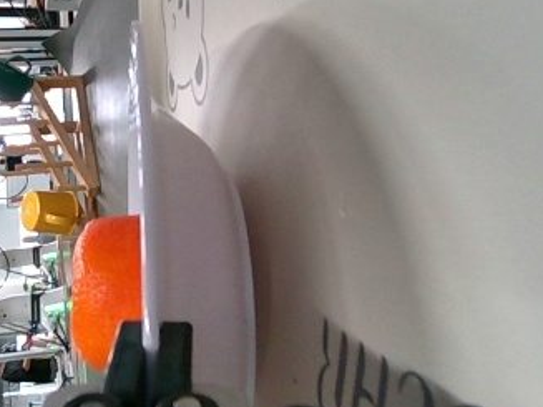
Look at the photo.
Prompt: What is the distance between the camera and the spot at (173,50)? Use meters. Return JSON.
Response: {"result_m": 0.357}

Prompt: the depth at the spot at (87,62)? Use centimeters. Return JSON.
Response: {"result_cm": 95.6}

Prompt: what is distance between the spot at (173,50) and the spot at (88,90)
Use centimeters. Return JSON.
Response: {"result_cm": 64.6}

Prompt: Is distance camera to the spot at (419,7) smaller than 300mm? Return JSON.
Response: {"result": true}

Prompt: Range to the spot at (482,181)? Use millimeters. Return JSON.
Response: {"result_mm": 121}

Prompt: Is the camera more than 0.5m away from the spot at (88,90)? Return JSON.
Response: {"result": true}

